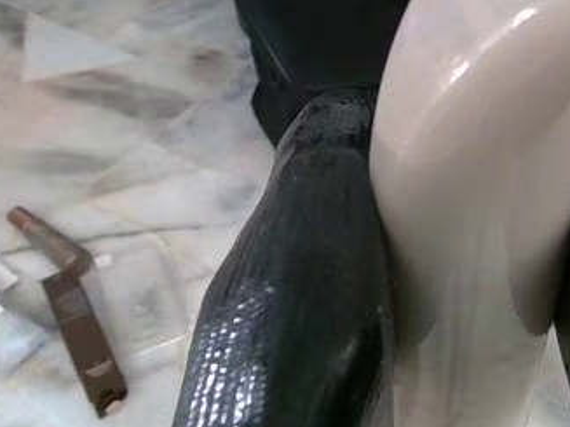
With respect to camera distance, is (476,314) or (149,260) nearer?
(476,314)

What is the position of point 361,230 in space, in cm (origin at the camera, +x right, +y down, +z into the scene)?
(0.7, 0.1, 6.4)

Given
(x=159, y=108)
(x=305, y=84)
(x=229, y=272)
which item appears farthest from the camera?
(x=159, y=108)

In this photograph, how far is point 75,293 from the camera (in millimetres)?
951

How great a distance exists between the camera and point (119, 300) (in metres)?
0.98

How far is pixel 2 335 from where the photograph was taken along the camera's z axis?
0.92 meters

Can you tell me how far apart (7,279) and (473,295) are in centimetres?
101.8

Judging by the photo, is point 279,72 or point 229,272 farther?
point 279,72

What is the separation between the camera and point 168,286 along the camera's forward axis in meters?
1.00

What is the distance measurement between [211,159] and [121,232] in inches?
7.47

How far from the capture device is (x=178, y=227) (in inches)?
41.89

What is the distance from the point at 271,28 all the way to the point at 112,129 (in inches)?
14.78

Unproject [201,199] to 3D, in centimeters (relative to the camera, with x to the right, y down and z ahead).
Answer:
(-12.5, -2.4, 110.3)

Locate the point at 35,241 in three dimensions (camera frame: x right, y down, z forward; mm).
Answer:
(-341, 34, 1039)

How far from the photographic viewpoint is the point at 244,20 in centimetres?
102.8

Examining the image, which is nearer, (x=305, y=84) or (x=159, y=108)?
(x=305, y=84)

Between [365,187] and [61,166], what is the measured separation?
1.15m

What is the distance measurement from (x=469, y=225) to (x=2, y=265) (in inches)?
41.20

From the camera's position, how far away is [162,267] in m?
1.02

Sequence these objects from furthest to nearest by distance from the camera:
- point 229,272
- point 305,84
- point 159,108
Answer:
1. point 159,108
2. point 305,84
3. point 229,272

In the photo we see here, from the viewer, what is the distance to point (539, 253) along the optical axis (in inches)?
2.54

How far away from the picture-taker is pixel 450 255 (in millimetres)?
65
